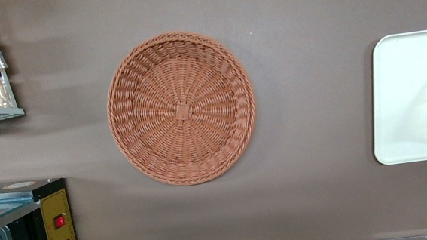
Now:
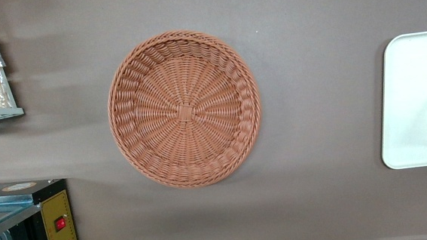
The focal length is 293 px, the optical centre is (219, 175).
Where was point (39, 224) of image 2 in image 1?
[39, 221]
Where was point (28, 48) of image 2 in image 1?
[30, 51]
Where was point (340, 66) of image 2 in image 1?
[331, 66]
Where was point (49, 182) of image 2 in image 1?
[48, 180]
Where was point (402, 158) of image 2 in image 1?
[394, 154]
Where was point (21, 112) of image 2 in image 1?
[22, 112]
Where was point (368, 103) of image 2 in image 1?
[359, 101]
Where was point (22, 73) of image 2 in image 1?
[24, 75]
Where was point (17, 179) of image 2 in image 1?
[17, 179]
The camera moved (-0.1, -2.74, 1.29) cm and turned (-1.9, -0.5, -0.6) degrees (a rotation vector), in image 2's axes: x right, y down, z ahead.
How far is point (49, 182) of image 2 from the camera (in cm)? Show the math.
In image 1: (48, 180)
Lens distortion: small
Without the rotation = (48, 180) rotated by (1.9, 0.5, 0.6) degrees = (51, 169)
Disparity in y = 169 - 182 = -13 px
Pixels from centre = 169 - 175 = -6 px
Depth = (focal length * move down - pixels from centre * move ahead) / disparity = (293 * (-2.74) - (-6) * 1.29) / (-13) = (-802.82 - (-7.74)) / (-13) = -795.08 / (-13) = 61.2 cm
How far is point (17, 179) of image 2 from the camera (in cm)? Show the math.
In image 1: (17, 179)
Lens distortion: small
Without the rotation = (17, 179) rotated by (1.9, 0.5, 0.6) degrees = (21, 167)
Disparity in y = 167 - 179 = -12 px
Pixels from centre = 167 - 175 = -8 px
Depth = (focal length * move down - pixels from centre * move ahead) / disparity = (293 * (-2.74) - (-8) * 1.29) / (-12) = (-802.82 - (-10.32)) / (-12) = -792.5 / (-12) = 66.0 cm
